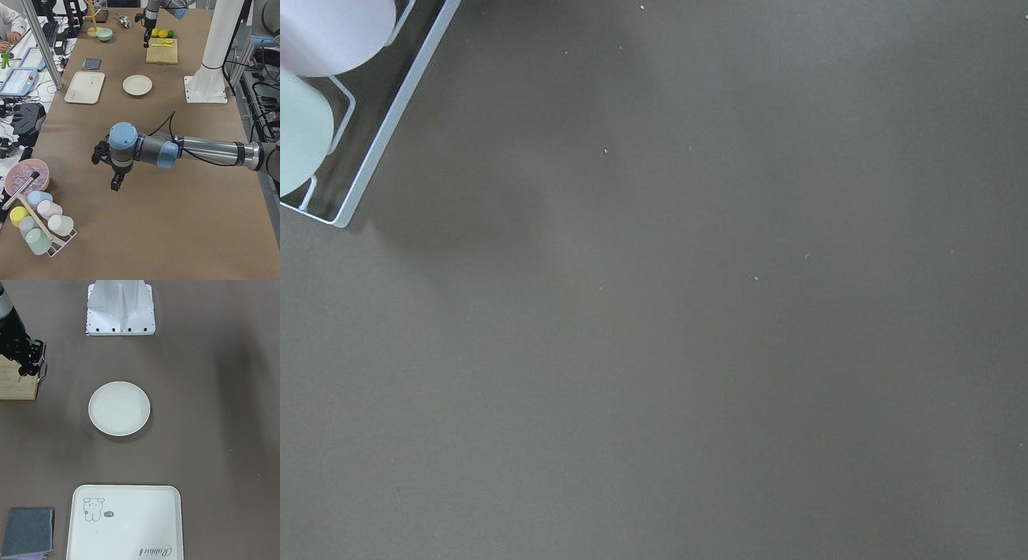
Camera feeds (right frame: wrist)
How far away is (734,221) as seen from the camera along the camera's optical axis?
14.88 inches

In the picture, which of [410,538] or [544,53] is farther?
[544,53]

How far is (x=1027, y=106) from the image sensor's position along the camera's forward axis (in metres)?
0.39

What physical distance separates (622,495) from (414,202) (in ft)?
0.80

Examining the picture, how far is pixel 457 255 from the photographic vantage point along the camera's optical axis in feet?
1.21

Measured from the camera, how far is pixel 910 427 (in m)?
0.37

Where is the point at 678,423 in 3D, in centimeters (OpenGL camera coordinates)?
(1.6, -9.4, -36.4)

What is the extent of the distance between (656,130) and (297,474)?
13.04 inches

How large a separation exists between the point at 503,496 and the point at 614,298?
149 millimetres

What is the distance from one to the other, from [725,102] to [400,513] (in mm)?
354

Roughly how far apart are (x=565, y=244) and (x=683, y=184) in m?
0.09

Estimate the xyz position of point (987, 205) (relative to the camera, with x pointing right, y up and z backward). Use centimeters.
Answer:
(23.6, 5.5, -38.5)

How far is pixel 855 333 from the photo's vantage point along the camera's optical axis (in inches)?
14.72

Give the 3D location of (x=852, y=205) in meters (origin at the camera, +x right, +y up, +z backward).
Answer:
(0.139, 0.054, -0.382)

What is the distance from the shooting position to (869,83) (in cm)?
39.0

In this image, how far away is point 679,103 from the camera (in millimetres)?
384

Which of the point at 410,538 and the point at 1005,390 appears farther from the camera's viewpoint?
the point at 1005,390

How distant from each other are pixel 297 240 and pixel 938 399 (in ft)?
1.48

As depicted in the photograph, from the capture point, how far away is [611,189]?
37.7 centimetres

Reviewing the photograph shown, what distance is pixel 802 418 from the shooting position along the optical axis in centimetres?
36.7
